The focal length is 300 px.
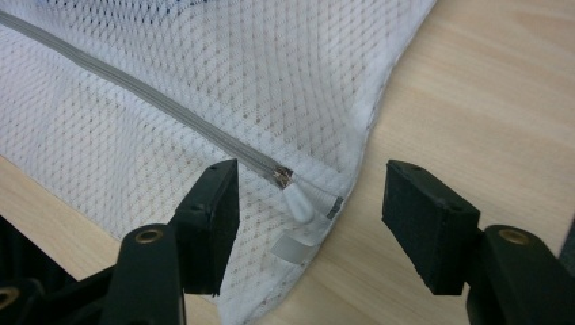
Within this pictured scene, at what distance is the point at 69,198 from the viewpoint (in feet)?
0.61

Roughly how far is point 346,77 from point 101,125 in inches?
6.36

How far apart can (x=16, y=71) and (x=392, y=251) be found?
0.944ft

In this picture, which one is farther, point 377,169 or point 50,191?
point 50,191

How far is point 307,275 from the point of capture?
0.490ft

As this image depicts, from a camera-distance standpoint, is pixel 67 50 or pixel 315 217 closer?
pixel 315 217

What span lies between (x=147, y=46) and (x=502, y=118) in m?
0.22

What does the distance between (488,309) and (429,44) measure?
15.2 centimetres

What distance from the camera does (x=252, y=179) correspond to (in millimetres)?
158

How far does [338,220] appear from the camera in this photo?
0.15m

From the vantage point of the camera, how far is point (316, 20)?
174mm

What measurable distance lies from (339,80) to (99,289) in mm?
148

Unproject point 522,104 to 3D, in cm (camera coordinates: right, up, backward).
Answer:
(12.3, 3.0, -15.2)

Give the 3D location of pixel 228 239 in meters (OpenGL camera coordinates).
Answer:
(-0.017, -0.023, -0.087)

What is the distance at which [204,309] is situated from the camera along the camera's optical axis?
15.3cm

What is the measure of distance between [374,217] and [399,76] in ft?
0.27

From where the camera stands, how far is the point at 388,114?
16.4 cm

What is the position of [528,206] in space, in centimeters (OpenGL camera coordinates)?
(11.6, -2.1, -14.0)

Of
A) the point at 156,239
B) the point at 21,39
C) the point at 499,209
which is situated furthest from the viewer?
the point at 21,39

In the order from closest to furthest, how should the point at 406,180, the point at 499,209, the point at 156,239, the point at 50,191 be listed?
the point at 156,239 < the point at 406,180 < the point at 499,209 < the point at 50,191

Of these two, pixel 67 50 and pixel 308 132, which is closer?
pixel 308 132

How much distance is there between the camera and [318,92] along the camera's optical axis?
169mm

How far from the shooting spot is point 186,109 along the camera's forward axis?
18.1cm
